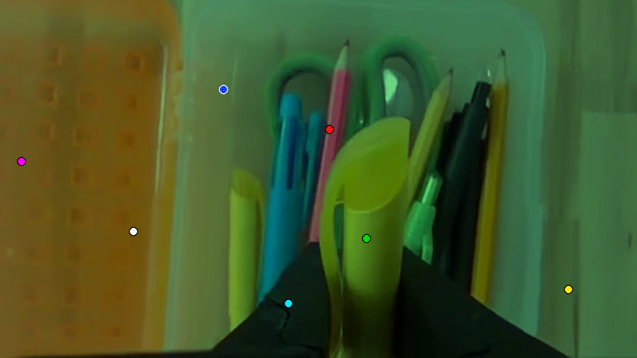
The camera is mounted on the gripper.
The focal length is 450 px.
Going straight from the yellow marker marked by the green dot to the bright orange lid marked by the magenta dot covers 17.7 centimeters.
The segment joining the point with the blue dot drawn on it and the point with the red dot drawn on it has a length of 5.1 centimeters.
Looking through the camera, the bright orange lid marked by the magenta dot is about 19.2 centimeters away.
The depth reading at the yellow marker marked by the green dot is 7.8 centimeters.
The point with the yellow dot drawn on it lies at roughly 19.3 centimeters from the camera.
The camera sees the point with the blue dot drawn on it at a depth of 19.4 centimeters.
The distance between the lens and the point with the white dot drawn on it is 19.4 centimeters.
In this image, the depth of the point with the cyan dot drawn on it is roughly 7.4 centimeters.
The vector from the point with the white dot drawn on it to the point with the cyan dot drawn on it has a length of 14.2 centimeters.
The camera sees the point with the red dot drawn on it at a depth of 17.8 centimeters.
